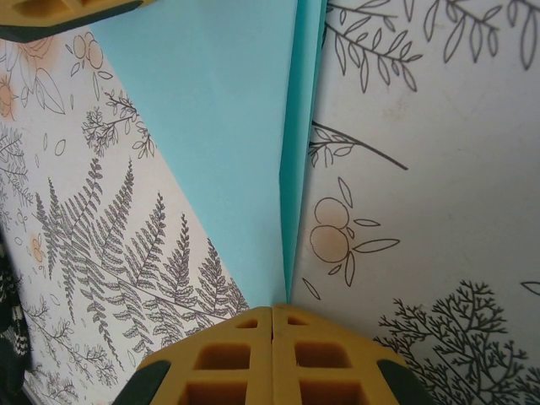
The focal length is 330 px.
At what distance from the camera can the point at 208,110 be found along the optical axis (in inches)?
3.65

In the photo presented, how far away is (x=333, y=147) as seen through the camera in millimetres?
75

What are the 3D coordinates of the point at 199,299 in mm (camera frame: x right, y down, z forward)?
(-24, 34, 114)

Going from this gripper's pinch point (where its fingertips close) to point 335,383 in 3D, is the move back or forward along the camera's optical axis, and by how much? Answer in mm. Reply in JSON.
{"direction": "back", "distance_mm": 34}

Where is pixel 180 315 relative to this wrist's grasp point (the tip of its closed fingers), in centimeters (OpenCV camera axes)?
(-3.3, 0.7, 2.8)

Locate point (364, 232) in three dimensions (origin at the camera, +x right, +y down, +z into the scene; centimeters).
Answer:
(2.1, 0.7, 7.6)

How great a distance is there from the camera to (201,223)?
10.4 cm

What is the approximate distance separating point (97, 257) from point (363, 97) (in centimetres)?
13.2

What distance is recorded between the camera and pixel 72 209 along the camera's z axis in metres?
0.15

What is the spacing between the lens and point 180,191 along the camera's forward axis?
0.11 meters

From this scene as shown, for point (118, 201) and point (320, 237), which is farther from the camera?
point (118, 201)

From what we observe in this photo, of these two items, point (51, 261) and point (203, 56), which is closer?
point (203, 56)

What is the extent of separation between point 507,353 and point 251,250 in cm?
6.2

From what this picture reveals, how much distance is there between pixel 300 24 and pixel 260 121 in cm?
2.4

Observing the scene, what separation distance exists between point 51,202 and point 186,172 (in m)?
0.10

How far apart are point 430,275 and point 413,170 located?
0.02m

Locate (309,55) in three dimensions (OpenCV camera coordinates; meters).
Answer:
(0.008, -0.032, 0.072)

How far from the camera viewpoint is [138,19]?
0.10 metres

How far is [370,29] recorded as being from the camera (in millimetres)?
66

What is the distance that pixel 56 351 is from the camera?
0.659 ft

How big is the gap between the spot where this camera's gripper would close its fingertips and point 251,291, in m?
0.01

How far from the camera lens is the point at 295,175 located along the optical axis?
81mm

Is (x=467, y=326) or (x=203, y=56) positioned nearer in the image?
(x=467, y=326)

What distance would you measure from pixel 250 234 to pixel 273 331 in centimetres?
2.7

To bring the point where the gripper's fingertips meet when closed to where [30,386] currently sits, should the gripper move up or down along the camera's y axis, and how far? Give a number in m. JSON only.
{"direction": "down", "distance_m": 0.101}

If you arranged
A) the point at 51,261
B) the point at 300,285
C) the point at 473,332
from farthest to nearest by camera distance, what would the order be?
the point at 51,261 > the point at 300,285 > the point at 473,332

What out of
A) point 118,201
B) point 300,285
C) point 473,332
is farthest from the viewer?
point 118,201
